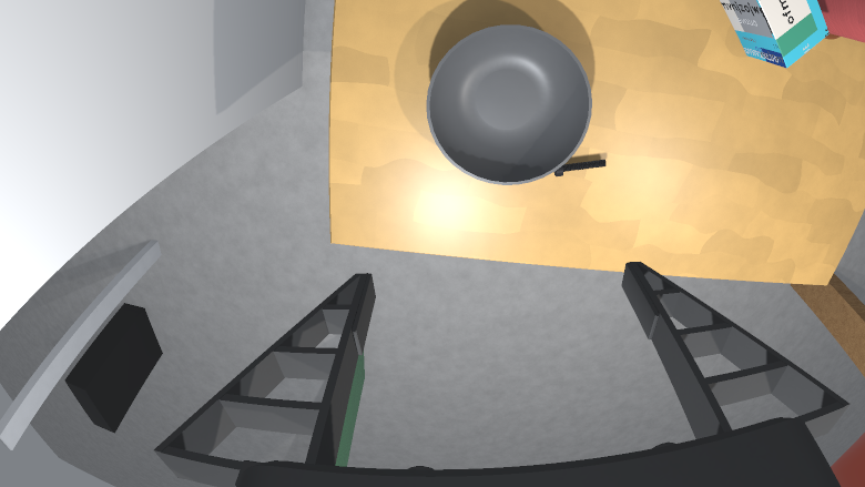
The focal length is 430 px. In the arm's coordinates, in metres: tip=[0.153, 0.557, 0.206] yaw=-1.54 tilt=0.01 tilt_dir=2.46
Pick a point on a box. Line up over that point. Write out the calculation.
Box: pixel (769, 6)
Spot straight below the gripper: (473, 83)
Offset right in the image ≈ 0.264 m
Offset up in the image ≈ 0.097 m
Image right, in the arm's axes = (cos(yaw), sin(yaw)) = (cos(-1.54), sin(-1.54)) = (0.031, -1.000)
Image up, in the arm's axes = (-sin(yaw), cos(yaw)) = (1.000, 0.031)
Move = offset right × image right + offset up × image up = 0.264 × (0.031, -1.000) + 0.097 × (1.000, 0.031) = (0.105, -0.261) m
Goal = tip + move = (0.153, 0.557) + (0.105, -0.261) = (0.258, 0.296) m
Distance to move = √(0.105² + (-0.261)²) = 0.281 m
Lined up to begin with (within 0.02 m)? 0.281 ≥ 0.02, so no
